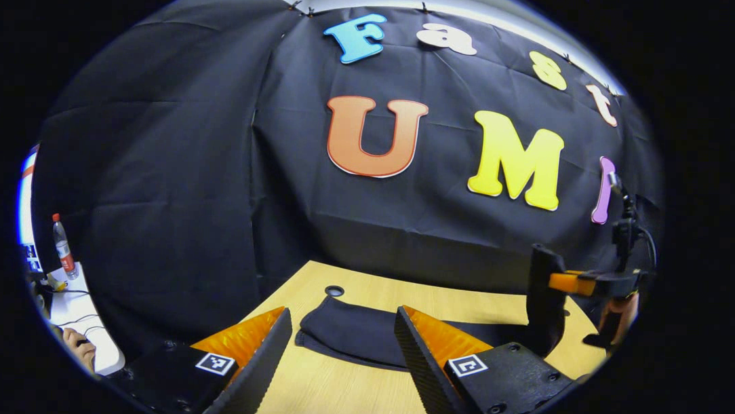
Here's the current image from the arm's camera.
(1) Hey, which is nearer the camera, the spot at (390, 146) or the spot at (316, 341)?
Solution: the spot at (316, 341)
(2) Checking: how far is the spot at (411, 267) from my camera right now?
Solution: 25.5 inches
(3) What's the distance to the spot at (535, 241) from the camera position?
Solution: 21.8 inches
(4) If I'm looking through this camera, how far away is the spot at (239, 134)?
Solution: 23.4 inches
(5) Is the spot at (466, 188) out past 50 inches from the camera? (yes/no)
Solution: no
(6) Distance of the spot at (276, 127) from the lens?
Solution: 24.9 inches
